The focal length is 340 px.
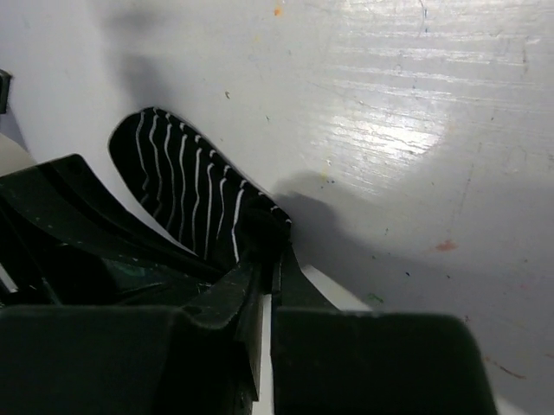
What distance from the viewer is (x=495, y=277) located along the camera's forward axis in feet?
0.31

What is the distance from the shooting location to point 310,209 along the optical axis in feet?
0.45

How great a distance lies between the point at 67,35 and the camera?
0.24 m

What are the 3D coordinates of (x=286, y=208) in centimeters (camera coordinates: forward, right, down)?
(14.6, 0.1, 0.1)

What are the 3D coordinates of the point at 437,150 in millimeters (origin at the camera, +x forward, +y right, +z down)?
(93, 42, -15)

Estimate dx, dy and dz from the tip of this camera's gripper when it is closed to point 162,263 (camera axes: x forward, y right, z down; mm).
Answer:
(18, -55, 10)

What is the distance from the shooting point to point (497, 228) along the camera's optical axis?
0.293ft

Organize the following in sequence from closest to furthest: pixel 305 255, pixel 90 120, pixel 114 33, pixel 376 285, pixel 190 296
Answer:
pixel 376 285
pixel 305 255
pixel 190 296
pixel 114 33
pixel 90 120

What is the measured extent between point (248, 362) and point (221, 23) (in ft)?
0.40

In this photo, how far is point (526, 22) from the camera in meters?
0.07

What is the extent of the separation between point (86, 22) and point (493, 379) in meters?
0.28

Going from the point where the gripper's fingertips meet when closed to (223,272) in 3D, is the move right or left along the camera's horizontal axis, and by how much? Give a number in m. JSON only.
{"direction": "left", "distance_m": 0.025}

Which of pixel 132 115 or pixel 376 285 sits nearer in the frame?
pixel 376 285

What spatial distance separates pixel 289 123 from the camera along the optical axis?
0.415ft

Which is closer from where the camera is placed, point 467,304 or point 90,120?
point 467,304

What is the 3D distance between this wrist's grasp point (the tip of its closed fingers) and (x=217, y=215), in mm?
36

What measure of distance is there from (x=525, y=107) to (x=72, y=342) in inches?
3.67

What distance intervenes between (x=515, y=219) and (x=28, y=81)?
45.3 cm

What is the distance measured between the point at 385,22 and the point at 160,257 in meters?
0.14

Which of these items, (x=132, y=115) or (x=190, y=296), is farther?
(x=132, y=115)

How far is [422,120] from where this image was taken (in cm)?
9.3

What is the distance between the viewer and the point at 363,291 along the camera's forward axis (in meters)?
0.13

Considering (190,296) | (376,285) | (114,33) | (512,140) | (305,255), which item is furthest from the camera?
(114,33)

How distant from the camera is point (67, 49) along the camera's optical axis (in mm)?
253

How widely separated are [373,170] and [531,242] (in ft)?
0.15

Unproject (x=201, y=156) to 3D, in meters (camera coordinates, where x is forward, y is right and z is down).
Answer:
(0.168, -0.041, -0.025)

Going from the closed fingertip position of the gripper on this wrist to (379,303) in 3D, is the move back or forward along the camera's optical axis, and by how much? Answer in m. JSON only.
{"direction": "back", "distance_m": 0.020}
